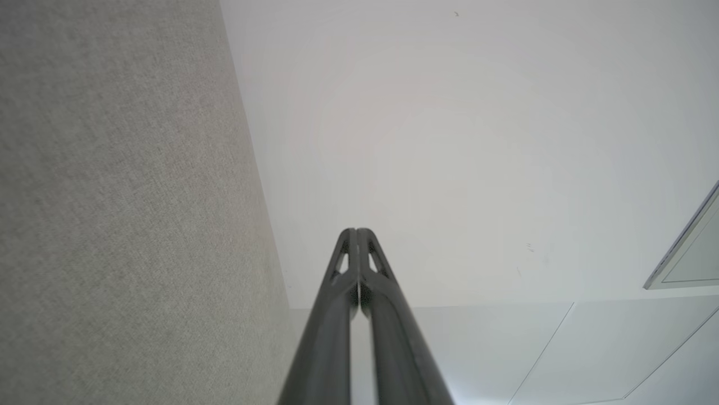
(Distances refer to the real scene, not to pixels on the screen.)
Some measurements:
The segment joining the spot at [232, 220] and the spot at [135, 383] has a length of 16.2 centimeters.
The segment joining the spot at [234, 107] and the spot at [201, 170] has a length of 11.6 centimeters.
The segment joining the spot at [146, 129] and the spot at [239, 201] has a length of 14.6 centimeters.
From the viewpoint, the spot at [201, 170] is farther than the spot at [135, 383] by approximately 7.8 centimeters.
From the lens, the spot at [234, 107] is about 33.2 centimeters away.
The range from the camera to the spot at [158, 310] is 19.2 centimeters.
